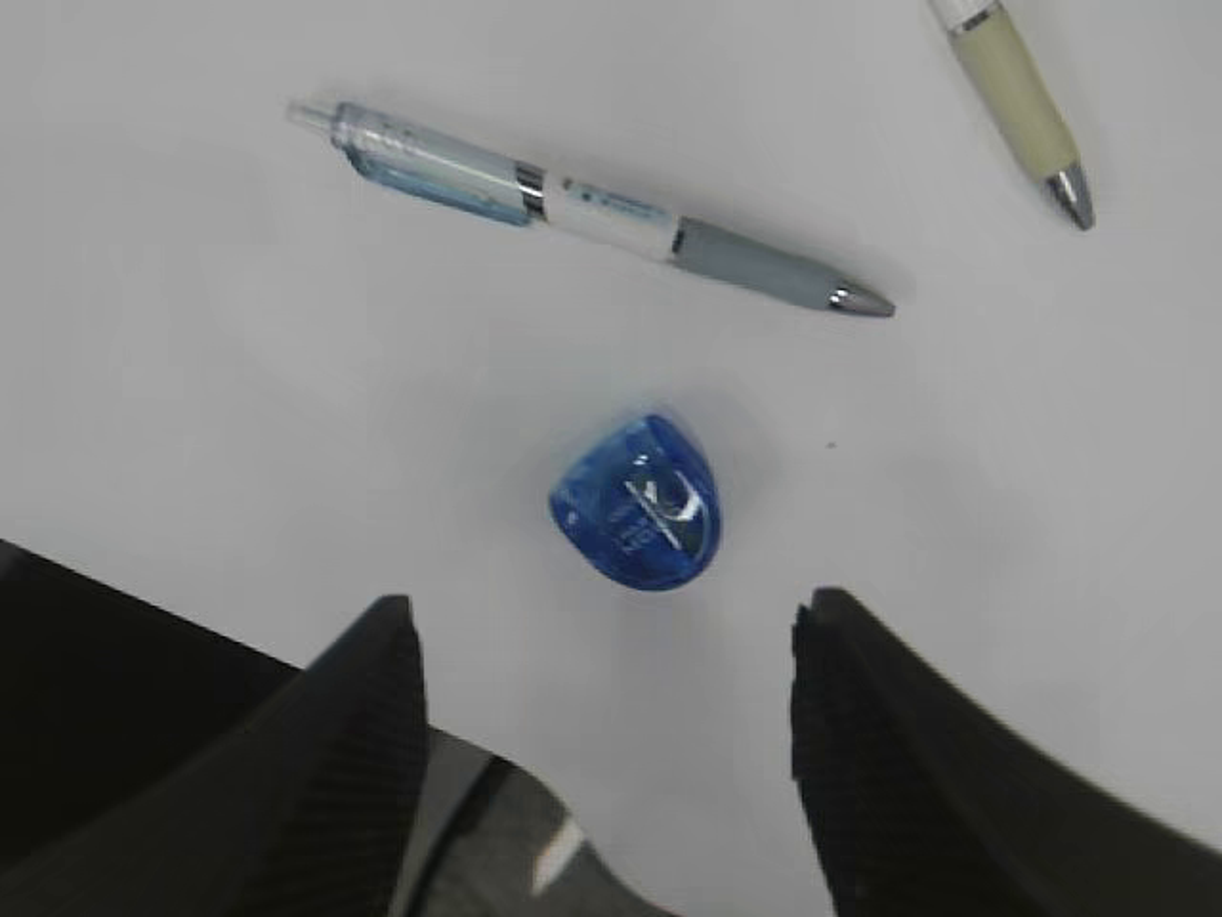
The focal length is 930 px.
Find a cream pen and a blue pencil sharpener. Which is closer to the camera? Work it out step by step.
Cream pen: pixel (1014, 86), depth ~ 20.7 cm
Blue pencil sharpener: pixel (638, 499), depth ~ 23.0 cm
Comparison: 20.7 < 23.0
Closer to the camera: cream pen
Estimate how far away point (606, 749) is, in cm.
27.1
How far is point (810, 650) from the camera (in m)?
0.11
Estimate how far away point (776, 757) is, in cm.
26.8
